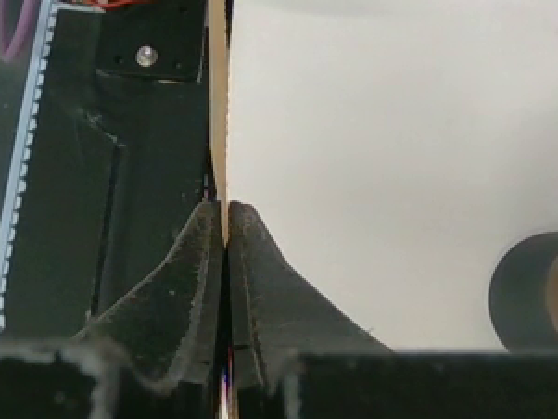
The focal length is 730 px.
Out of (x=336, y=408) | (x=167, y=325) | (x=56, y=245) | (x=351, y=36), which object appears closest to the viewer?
(x=336, y=408)

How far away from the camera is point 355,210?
479 millimetres

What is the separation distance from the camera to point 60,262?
46.6cm

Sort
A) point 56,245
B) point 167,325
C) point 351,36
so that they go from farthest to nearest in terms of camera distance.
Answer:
point 351,36 → point 56,245 → point 167,325

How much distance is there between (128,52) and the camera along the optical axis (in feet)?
1.602

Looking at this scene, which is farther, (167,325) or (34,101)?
(34,101)

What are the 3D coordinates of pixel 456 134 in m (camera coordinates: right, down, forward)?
(0.118, -0.051, 0.490)

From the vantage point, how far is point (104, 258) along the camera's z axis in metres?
0.468

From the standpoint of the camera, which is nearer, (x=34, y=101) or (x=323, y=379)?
(x=323, y=379)

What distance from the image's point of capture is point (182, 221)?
0.473 m

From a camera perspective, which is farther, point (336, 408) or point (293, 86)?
point (293, 86)

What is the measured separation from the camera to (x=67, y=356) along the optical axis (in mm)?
35

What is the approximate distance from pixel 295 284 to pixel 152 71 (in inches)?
16.10

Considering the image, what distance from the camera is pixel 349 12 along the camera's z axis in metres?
0.506

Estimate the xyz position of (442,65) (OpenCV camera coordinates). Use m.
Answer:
(0.112, -0.099, 0.499)

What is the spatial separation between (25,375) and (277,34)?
1.596 ft

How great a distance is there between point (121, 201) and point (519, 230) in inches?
10.18

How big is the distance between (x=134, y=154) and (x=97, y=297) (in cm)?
9.6

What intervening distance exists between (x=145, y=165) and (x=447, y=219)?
0.200 metres

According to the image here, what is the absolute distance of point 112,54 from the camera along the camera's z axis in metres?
0.489

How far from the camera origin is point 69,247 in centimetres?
46.8

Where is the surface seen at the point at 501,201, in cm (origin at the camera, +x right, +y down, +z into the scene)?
(14.4, -0.6, 48.3)

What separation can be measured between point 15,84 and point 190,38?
0.126m
